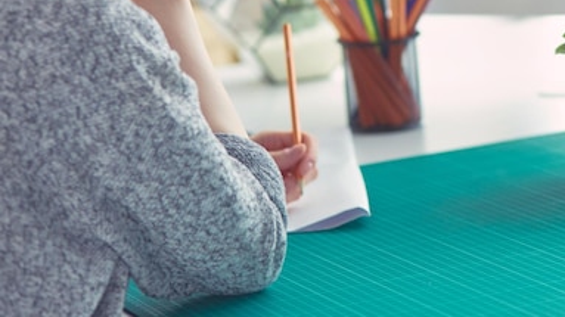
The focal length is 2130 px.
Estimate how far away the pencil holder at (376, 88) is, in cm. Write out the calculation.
Endpoints: (383, 41), (382, 131)
Physical size ~ 10.0 cm
Size in the image = sqrt((383 - 382)**2 + (131 - 41)**2) = 90 px
Distance = focal length * physical size / size in the image = 2130 * 10.0 / 90 = 236.7 cm
